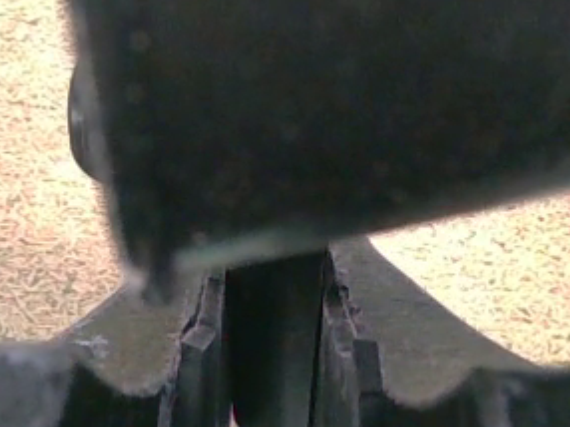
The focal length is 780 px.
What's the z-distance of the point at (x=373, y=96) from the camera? 5.9 cm
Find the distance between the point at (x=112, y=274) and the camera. 38.9 cm
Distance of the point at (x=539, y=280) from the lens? 36.5 cm
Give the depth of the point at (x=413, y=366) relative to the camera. 8.1 cm
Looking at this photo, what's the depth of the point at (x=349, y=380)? 7.7 cm
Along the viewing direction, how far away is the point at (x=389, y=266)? 11.6 cm
